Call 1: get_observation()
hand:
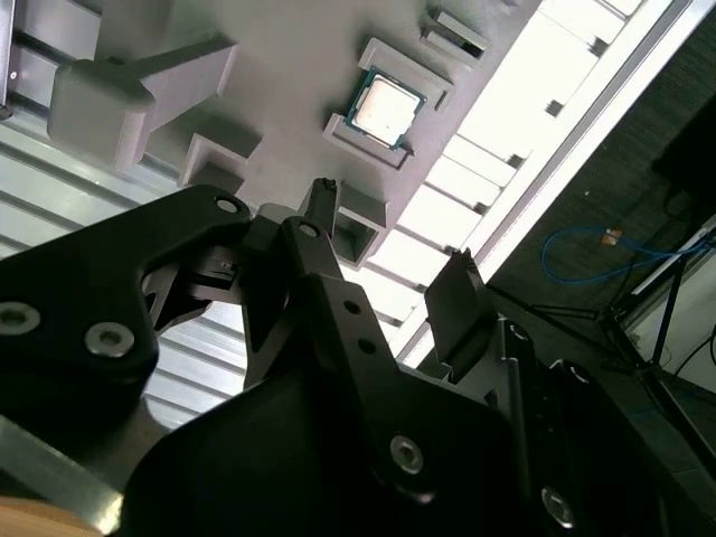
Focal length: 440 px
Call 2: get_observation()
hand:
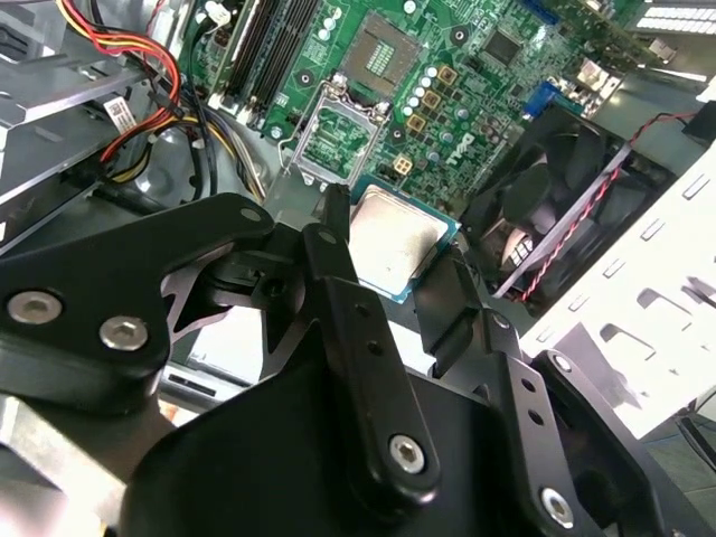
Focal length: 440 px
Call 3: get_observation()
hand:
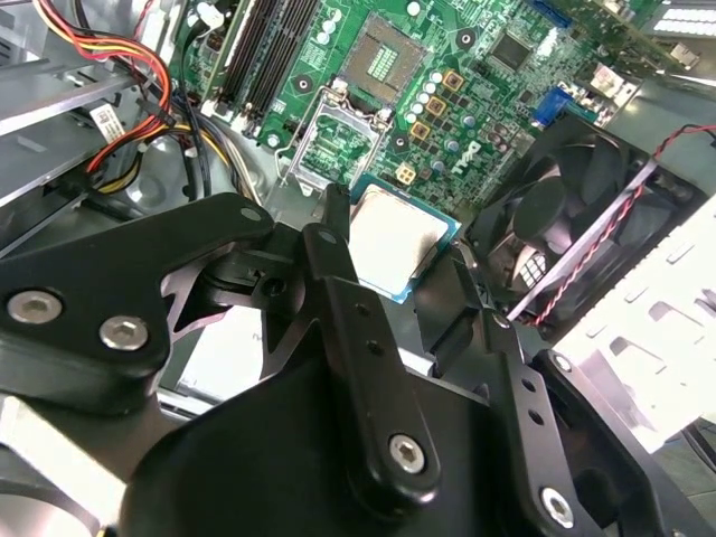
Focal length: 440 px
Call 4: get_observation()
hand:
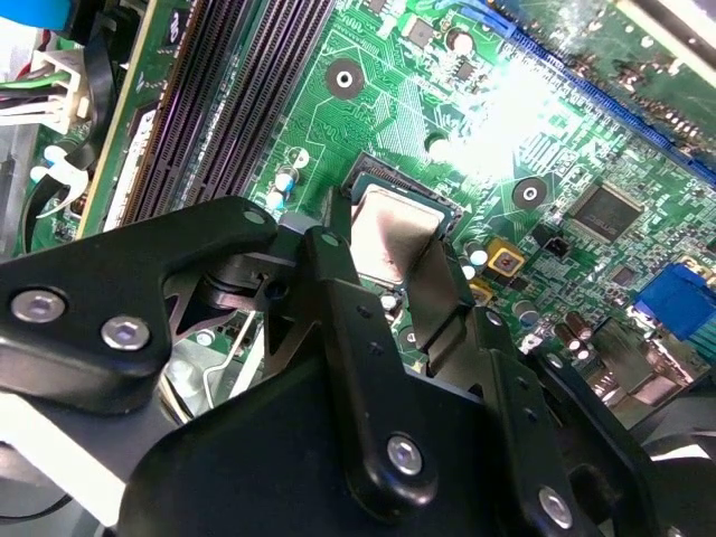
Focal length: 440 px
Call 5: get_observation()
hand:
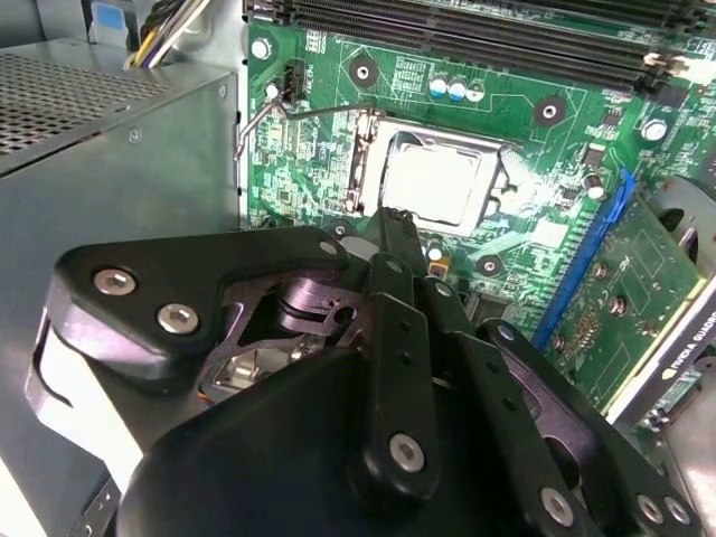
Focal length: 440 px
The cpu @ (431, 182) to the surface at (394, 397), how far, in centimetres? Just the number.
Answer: 13.6
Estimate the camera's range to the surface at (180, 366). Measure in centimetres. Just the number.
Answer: 6.8
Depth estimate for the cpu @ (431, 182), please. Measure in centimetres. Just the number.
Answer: 19.2
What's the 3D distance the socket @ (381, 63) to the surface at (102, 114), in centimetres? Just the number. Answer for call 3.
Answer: 17.3
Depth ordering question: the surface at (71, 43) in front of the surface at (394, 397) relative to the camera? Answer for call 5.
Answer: No.
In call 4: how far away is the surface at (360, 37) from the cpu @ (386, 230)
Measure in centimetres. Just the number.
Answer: 6.1
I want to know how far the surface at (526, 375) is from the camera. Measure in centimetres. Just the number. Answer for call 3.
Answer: 9.9
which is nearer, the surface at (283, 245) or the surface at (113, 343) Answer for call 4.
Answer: surface at (113, 343)
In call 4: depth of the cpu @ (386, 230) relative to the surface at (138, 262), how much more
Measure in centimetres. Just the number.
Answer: 7.7
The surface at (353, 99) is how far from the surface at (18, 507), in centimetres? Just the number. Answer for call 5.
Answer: 18.4
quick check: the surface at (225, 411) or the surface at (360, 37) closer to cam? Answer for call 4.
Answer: surface at (225, 411)
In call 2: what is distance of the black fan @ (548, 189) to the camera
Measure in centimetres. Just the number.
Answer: 22.4
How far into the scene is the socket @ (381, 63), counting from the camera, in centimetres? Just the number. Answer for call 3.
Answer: 27.9
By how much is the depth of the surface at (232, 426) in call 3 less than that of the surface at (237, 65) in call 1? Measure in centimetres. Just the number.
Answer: 20.4
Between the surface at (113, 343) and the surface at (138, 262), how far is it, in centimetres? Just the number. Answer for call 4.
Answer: 2.0
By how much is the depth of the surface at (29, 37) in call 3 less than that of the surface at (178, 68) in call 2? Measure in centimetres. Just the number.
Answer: 4.1
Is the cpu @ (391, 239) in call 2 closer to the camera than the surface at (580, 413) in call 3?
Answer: No.
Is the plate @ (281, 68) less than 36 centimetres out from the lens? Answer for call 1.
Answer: Yes.
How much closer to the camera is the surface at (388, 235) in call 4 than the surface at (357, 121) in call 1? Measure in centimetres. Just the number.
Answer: 11.2
